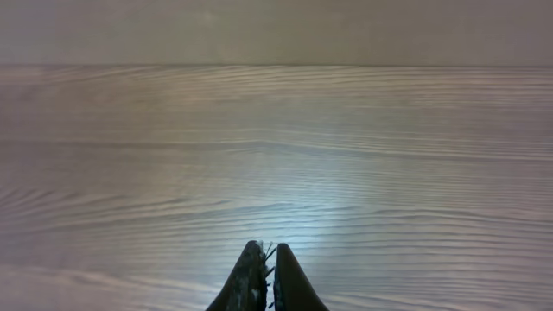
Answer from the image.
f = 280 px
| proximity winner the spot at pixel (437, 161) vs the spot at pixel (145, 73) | The spot at pixel (437, 161) |
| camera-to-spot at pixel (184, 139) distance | 485 millimeters |
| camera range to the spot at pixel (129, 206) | 452 millimeters |
